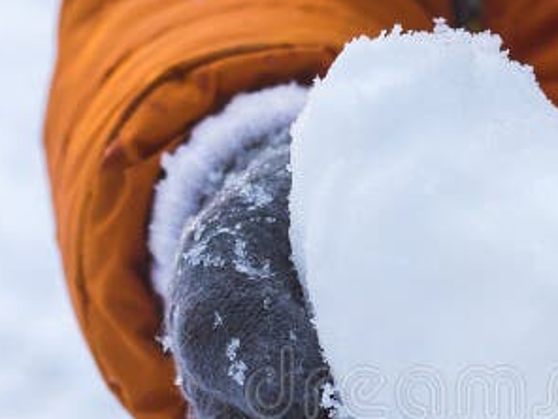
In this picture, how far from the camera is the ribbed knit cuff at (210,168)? It's roughly 54.6 centimetres from the lens.
